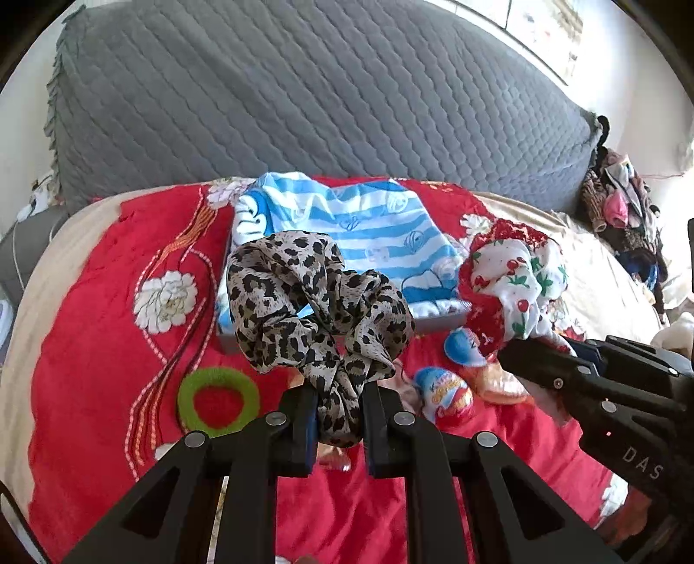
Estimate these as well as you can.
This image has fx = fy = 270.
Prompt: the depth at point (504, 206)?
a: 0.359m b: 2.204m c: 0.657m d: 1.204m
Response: c

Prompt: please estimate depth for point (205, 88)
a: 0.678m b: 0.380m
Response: b

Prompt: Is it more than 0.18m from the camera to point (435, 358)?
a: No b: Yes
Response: b

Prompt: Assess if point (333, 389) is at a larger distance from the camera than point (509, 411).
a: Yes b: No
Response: b

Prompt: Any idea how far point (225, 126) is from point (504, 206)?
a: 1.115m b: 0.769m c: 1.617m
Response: b

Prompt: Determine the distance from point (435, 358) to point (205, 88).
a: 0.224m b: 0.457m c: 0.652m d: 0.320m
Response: c

